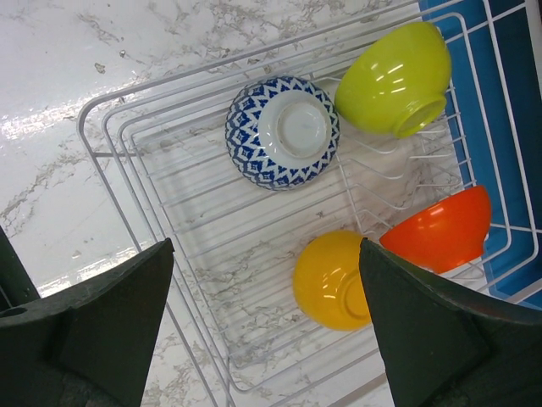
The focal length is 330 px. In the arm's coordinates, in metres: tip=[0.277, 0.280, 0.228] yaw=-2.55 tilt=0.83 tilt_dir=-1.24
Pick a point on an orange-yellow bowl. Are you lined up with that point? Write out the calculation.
Orange-yellow bowl: at (328, 288)
Spot straight below the gripper: (212, 210)
Gap right in the picture ≈ 0.103 m
Gap up in the picture ≈ -0.074 m
Picture right, in the arm's axes = (cos(yaw), sin(yaw)) = (cos(-2.55), sin(-2.55)) = (-0.830, -0.558)
Picture up, in the arm's axes = (-sin(yaw), cos(yaw)) = (0.558, -0.830)
Move = gap right × picture right + gap up × picture up = 0.103 × (-0.830, -0.558) + (-0.074) × (0.558, -0.830) = (-0.127, 0.004) m
New position = tip + move = (0.277, 0.280) + (-0.127, 0.004) = (0.150, 0.284) m
Length of the move = √((-0.127)² + 0.004²) = 0.127 m
Lined up (within 0.02 m)? 0.127 ≥ 0.02, so no
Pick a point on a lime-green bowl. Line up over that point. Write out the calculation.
Lime-green bowl: at (392, 89)
Spot straight below the gripper: (212, 210)
Gap right in the picture ≈ 0.141 m
Gap up in the picture ≈ 0.108 m
Picture right, in the arm's axes = (cos(yaw), sin(yaw)) = (cos(-2.55), sin(-2.55)) = (-0.830, -0.558)
Picture up, in the arm's axes = (-sin(yaw), cos(yaw)) = (0.558, -0.830)
Move = gap right × picture right + gap up × picture up = 0.141 × (-0.830, -0.558) + 0.108 × (0.558, -0.830) = (-0.057, -0.168) m
New position = tip + move = (0.277, 0.280) + (-0.057, -0.168) = (0.220, 0.112) m
Length of the move = √((-0.057)² + (-0.168)²) = 0.177 m
Lined up before the move (within 0.02 m)? 0.177 ≥ 0.02, so no
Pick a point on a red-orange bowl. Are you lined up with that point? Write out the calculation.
Red-orange bowl: at (439, 239)
Spot straight below the gripper: (212, 210)
Gap right in the picture ≈ 0.189 m
Gap up in the picture ≈ -0.023 m
Picture right, in the arm's axes = (cos(yaw), sin(yaw)) = (cos(-2.55), sin(-2.55)) = (-0.830, -0.558)
Picture up, in the arm's axes = (-sin(yaw), cos(yaw)) = (0.558, -0.830)
Move = gap right × picture right + gap up × picture up = 0.189 × (-0.830, -0.558) + (-0.023) × (0.558, -0.830) = (-0.170, -0.086) m
New position = tip + move = (0.277, 0.280) + (-0.170, -0.086) = (0.107, 0.194) m
Length of the move = √((-0.170)² + (-0.086)²) = 0.191 m
Lined up (within 0.02 m)? 0.191 ≥ 0.02, so no
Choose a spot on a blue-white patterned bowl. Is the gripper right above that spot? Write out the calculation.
Blue-white patterned bowl: at (283, 119)
Spot straight below the gripper: (212, 210)
Gap right in the picture ≈ 0.052 m
Gap up in the picture ≈ 0.083 m
Picture right, in the arm's axes = (cos(yaw), sin(yaw)) = (cos(-2.55), sin(-2.55)) = (-0.830, -0.558)
Picture up, in the arm's axes = (-sin(yaw), cos(yaw)) = (0.558, -0.830)
Move = gap right × picture right + gap up × picture up = 0.052 × (-0.830, -0.558) + 0.083 × (0.558, -0.830) = (0.003, -0.098) m
New position = tip + move = (0.277, 0.280) + (0.003, -0.098) = (0.280, 0.182) m
Length of the move = √(0.003² + (-0.098)²) = 0.098 m
Lined up (within 0.02 m)? 0.098 ≥ 0.02, so no
